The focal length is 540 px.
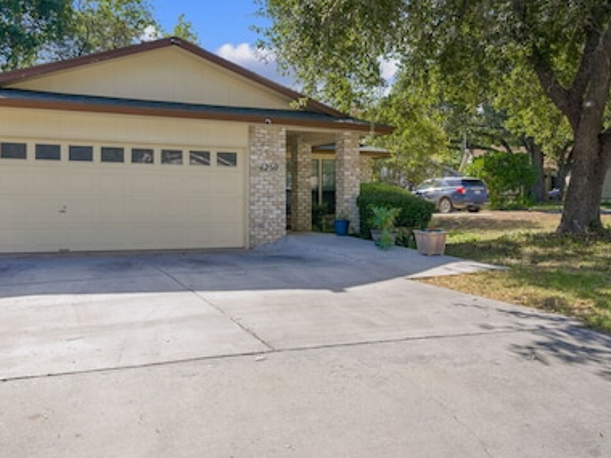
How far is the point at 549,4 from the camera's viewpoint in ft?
40.1

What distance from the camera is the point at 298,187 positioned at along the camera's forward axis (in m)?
15.6

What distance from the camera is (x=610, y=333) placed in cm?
591

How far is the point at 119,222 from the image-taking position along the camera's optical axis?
432 inches

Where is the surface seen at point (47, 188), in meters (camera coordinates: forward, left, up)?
(10.29, 5.08, 0.79)

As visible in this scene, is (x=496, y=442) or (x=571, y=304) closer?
(x=496, y=442)

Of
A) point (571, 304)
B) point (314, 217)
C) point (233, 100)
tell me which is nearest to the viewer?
point (571, 304)

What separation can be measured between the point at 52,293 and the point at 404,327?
4489 millimetres

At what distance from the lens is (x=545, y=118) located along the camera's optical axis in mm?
17704

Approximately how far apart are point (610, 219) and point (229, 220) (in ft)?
48.6

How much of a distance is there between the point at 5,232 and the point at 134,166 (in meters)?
2.76

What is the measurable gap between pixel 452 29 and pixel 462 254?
15.0ft

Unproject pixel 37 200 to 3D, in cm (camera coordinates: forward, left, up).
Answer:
(1023, 524, 57)

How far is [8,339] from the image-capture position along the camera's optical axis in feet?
16.2

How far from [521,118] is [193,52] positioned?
14.0m

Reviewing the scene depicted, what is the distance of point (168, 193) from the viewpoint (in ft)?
37.4

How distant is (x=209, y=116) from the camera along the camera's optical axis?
1108 centimetres

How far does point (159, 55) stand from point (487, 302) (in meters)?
8.83

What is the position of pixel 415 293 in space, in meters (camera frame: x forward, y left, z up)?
(7.58, -1.49, -0.86)

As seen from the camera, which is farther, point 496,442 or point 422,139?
point 422,139

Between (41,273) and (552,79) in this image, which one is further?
(552,79)

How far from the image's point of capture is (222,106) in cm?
1230

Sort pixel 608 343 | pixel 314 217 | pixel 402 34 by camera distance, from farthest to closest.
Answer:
pixel 314 217
pixel 402 34
pixel 608 343
